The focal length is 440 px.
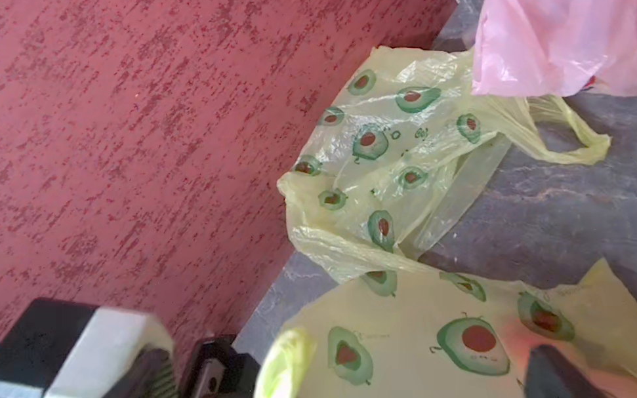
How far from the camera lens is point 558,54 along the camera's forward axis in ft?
1.37

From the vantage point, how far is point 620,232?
439mm

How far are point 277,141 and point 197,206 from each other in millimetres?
152

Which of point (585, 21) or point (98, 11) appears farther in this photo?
point (98, 11)

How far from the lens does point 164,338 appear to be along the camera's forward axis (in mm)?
175

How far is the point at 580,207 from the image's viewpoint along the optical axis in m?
0.47

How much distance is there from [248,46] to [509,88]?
1.205 feet

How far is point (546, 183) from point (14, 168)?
2.068 feet

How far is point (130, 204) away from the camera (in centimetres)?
63.3

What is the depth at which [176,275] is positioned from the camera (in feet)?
2.34

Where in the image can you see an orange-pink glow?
(612,386)

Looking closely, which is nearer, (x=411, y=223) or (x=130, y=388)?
(x=130, y=388)

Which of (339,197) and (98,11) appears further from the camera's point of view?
(339,197)

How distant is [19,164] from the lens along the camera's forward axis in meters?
0.55

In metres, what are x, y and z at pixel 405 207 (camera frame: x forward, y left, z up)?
(0.605, -0.120, -0.007)

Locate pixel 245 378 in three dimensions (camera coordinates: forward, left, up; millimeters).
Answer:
(243, 36, -82)

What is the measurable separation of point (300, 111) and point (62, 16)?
1.133ft

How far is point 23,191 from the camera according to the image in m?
0.56
